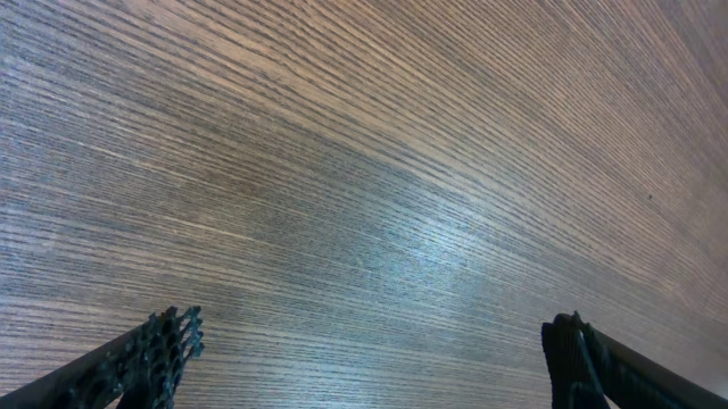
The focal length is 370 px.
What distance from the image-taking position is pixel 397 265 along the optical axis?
0.168 m

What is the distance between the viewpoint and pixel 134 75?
11.0 centimetres

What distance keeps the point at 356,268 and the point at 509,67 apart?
4.67 inches

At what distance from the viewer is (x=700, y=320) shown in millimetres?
341

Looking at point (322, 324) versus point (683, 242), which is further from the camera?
point (683, 242)

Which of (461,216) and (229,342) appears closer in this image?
(229,342)

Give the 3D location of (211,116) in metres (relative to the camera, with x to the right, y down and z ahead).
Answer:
(-0.051, -0.029, 0.121)

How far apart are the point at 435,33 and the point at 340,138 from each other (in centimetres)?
6.0

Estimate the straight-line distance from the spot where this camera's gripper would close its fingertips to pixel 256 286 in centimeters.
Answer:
6.0

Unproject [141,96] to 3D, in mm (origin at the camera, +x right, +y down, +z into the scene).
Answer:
(-68, -33, 111)

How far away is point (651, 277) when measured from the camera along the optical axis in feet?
0.921

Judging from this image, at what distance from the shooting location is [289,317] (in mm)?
148

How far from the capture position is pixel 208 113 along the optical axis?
0.121 meters

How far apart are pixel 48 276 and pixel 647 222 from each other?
0.334m

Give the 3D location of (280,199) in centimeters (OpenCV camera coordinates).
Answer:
(-3.1, -0.2, 13.7)

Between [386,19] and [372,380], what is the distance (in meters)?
0.158

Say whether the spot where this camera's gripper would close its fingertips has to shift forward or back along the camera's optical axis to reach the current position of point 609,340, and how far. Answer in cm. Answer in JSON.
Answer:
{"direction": "back", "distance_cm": 1.8}

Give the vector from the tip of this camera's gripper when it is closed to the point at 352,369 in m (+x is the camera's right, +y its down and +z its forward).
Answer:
(-0.005, 0.041, 0.073)

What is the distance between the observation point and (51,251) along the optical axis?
10.9 cm

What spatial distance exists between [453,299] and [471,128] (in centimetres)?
8.5

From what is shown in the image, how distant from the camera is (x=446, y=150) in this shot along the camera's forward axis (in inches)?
6.60

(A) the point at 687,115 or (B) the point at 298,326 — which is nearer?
(B) the point at 298,326

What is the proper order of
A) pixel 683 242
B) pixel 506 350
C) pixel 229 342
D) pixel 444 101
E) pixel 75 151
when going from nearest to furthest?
pixel 75 151 < pixel 229 342 < pixel 444 101 < pixel 506 350 < pixel 683 242

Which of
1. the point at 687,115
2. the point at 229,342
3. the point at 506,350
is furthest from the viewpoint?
the point at 687,115

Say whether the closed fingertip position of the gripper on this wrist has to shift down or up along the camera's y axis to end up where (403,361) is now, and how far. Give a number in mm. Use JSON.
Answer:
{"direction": "down", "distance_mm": 43}

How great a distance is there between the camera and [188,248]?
126 millimetres
